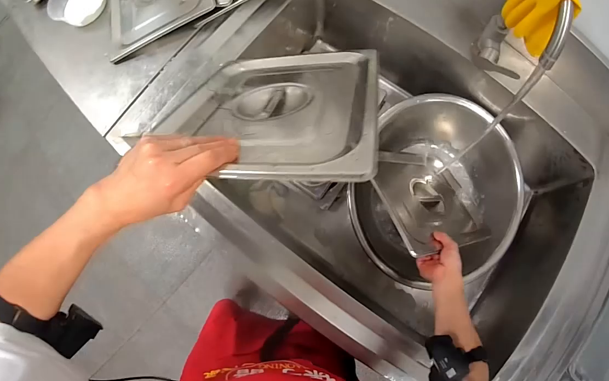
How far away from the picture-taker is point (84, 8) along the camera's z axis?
0.59m

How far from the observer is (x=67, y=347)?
0.831 ft

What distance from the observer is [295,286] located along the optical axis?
54.4 centimetres

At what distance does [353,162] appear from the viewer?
264 mm

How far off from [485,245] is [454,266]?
0.989 ft

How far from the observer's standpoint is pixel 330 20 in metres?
0.82

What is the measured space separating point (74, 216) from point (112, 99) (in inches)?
16.90

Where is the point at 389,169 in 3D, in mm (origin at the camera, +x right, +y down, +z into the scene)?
(209, -45, 818)

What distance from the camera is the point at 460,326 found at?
0.44 m

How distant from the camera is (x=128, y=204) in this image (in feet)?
0.85

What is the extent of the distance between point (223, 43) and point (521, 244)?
897 mm

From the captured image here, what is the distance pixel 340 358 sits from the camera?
1.787ft

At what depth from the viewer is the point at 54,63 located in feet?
2.02

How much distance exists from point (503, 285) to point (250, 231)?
67.1 cm

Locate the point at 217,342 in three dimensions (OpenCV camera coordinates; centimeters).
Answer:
(-15.4, 30.5, 59.9)

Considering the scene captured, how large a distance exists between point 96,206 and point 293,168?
17.8 cm

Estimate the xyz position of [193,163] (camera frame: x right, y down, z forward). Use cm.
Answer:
(-9.1, -2.1, 26.6)

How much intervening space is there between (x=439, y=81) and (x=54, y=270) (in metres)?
0.83
